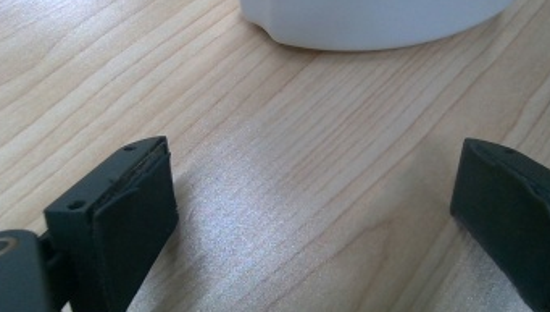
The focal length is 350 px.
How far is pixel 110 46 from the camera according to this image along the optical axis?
13.0cm

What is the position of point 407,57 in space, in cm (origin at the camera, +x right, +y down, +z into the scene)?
(4.8, -3.6, 12.5)

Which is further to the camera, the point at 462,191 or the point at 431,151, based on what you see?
the point at 431,151

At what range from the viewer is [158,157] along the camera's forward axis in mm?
85

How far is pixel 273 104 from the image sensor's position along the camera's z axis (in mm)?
118

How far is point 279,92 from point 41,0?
0.335ft

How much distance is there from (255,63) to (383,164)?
0.06m

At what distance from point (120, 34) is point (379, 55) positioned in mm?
95

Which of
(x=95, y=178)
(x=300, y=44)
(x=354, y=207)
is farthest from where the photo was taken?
(x=300, y=44)

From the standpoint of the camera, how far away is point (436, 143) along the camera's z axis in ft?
0.36

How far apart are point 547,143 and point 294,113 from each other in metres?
0.08

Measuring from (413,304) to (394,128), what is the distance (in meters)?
0.05

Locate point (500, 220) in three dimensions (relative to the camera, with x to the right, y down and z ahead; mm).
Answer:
(50, 14, 74)

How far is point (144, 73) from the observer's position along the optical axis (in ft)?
0.41

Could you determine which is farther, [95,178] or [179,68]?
[179,68]

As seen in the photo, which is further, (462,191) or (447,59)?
(447,59)

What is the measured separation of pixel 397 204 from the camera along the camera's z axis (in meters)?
0.10

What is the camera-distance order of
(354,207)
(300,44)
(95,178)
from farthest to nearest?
1. (300,44)
2. (354,207)
3. (95,178)

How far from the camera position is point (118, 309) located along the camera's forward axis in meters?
0.07

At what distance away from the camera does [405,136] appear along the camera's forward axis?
111mm

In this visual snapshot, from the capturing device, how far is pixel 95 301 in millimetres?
66

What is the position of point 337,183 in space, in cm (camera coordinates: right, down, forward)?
(1.9, 0.8, 10.5)

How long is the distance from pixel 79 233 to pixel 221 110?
0.208 feet
